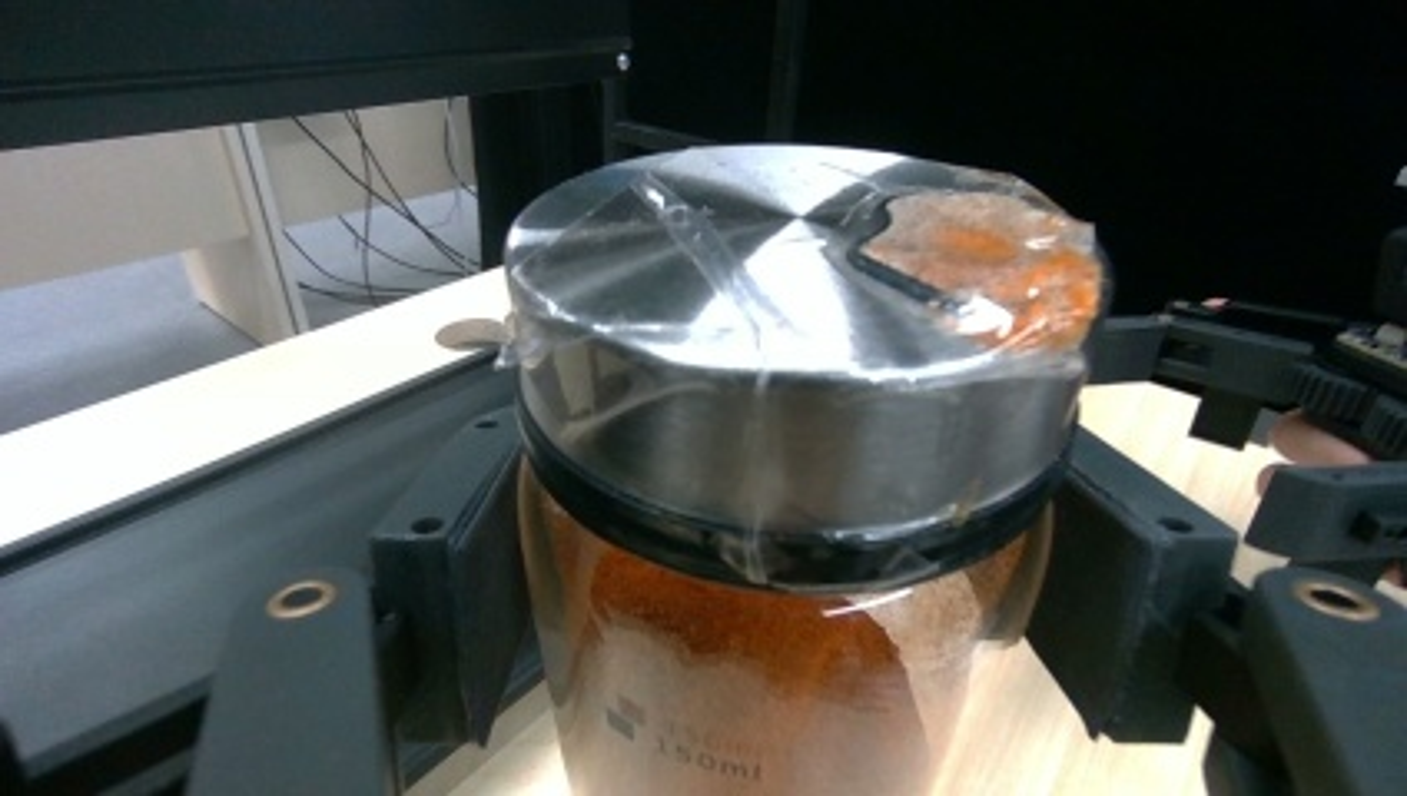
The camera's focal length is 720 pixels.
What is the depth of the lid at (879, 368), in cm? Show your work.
Physical size ~ 5.0 cm
Edges: (522, 368), (1083, 368)
Size in pixels = 1083 - 522 = 561 px
Distance = focal length * physical size / size in pixels = 720 * 5.0 / 561 = 6.4 cm
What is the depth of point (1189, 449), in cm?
44.0
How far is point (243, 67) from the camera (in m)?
0.281
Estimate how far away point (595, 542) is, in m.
0.068
